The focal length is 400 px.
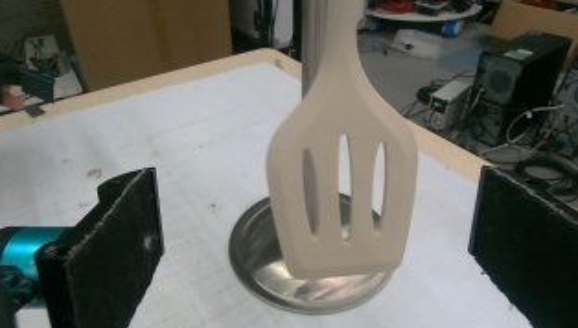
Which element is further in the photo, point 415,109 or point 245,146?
point 415,109

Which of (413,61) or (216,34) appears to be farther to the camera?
(413,61)

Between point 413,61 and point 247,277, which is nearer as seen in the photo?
point 247,277

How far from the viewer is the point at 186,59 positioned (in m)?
2.026

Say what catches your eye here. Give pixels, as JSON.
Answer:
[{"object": "spatula", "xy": [345, 194]}]

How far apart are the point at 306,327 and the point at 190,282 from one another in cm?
10.2

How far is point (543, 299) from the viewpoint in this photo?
7.7 centimetres

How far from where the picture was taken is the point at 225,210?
0.396m

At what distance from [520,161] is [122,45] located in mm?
1773

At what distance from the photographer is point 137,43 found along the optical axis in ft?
6.156

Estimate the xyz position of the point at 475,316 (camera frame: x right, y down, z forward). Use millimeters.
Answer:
(138, 113, 298)

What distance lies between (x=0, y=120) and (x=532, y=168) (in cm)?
165.3

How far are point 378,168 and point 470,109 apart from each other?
1382 millimetres

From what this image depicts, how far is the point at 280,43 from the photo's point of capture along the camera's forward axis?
227.8 cm

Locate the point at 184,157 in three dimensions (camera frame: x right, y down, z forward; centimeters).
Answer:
(-12.5, -0.8, 47.6)

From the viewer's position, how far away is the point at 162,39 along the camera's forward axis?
6.303 feet

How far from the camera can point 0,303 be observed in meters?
0.055

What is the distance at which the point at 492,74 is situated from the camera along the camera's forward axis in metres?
1.546
